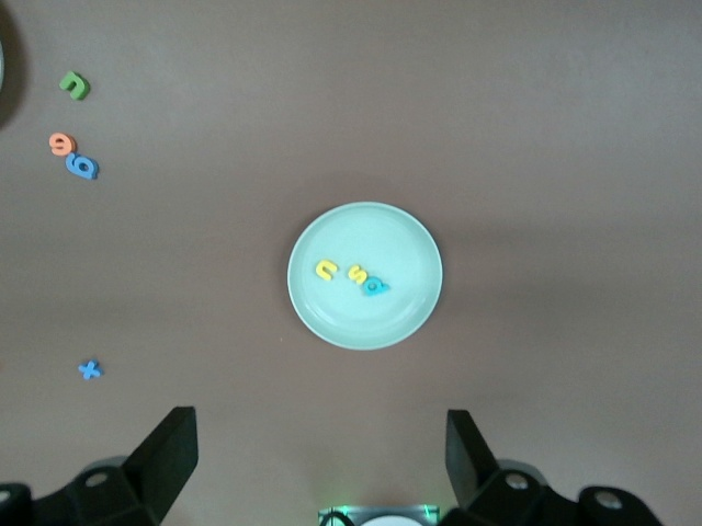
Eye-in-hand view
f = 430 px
- If the hand keeps moving straight where it points, how far until the fingertips are level with the green plate near <363, 318>?
- 16.2 inches
- If the jaws kept going straight ahead, would they pass within 1.1 inches of the green plate near <363, 318>? True or false?
- false
